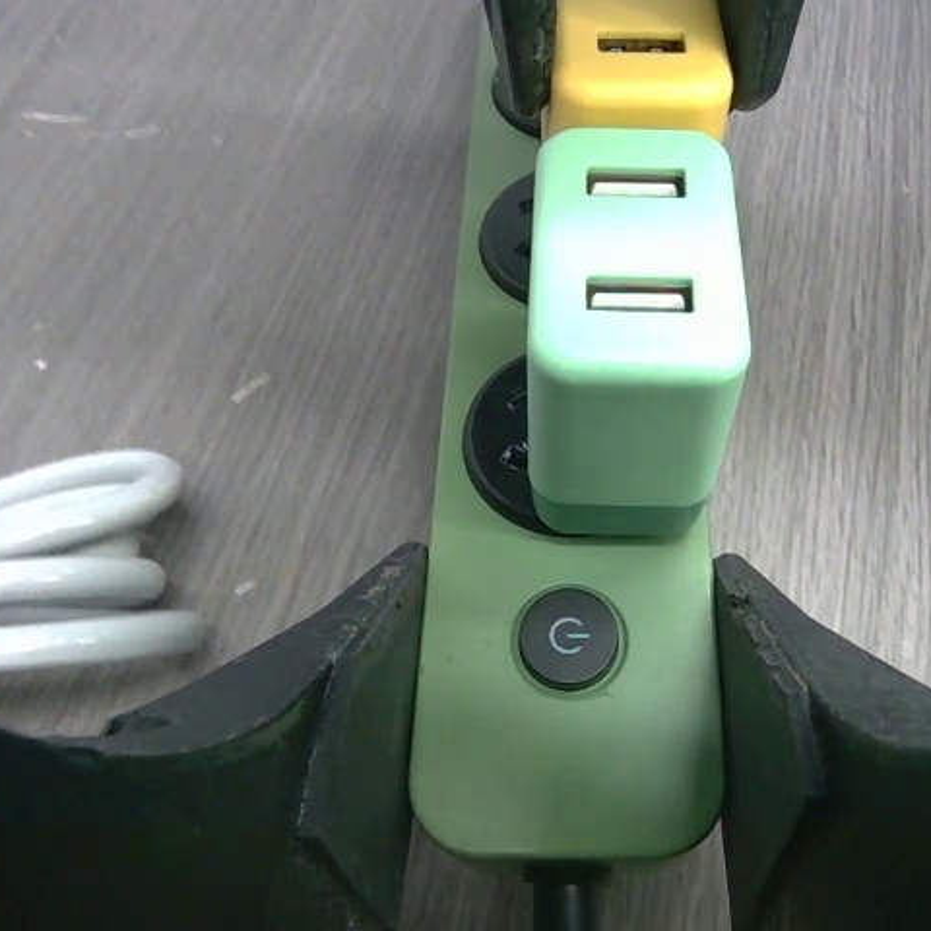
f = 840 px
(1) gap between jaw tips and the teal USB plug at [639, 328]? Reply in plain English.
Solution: From the fingertips, the distance to the teal USB plug at [639, 328] comes to 65 mm.
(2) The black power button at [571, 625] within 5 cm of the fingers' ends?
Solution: yes
